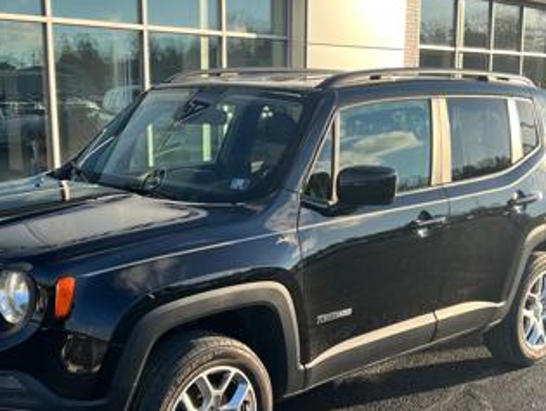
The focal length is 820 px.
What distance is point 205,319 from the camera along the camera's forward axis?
3504mm

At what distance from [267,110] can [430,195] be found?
102cm

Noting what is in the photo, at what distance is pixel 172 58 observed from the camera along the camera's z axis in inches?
451

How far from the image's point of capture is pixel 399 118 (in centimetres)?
439

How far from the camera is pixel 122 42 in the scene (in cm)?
1077

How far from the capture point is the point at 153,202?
385 cm

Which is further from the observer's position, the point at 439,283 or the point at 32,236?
the point at 439,283

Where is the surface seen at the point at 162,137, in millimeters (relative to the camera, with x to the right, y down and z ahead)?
(-607, -366, 4467)

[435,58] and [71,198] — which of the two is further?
[435,58]

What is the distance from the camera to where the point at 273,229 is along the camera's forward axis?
3.63 metres

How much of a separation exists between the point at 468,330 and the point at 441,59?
40.5 feet

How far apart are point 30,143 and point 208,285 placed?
7.18m

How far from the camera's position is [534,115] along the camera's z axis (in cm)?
538

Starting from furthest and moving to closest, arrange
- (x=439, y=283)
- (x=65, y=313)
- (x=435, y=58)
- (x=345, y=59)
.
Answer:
(x=435, y=58)
(x=345, y=59)
(x=439, y=283)
(x=65, y=313)

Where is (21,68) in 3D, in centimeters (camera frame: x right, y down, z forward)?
(-297, -161, 966)

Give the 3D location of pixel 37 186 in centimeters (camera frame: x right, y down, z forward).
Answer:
(-125, -10, 430)

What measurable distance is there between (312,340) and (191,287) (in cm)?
79

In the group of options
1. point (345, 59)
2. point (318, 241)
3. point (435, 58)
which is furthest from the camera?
point (435, 58)

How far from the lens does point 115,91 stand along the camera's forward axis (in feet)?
35.4

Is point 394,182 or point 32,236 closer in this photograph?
point 32,236

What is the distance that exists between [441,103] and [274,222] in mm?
1498

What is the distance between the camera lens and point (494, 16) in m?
17.5

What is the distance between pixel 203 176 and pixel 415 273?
1.23m
